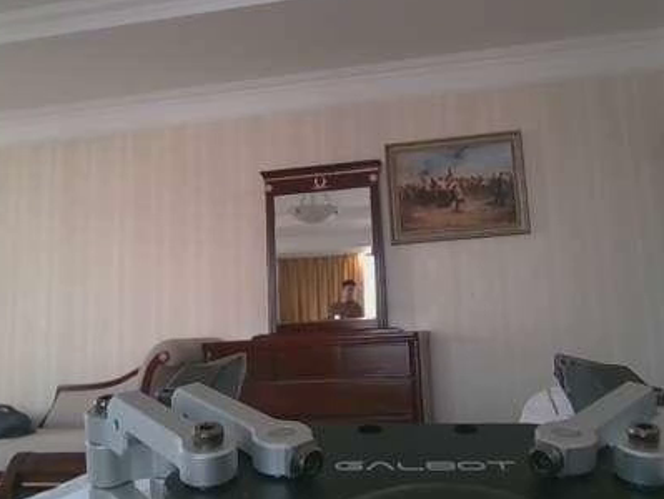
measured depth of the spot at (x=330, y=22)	3.31 m
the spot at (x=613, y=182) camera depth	3.49 m
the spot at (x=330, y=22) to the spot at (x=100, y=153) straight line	1.88 m
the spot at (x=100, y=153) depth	4.32 m
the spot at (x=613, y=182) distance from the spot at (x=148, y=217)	2.79 m
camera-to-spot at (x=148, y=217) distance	4.18 m
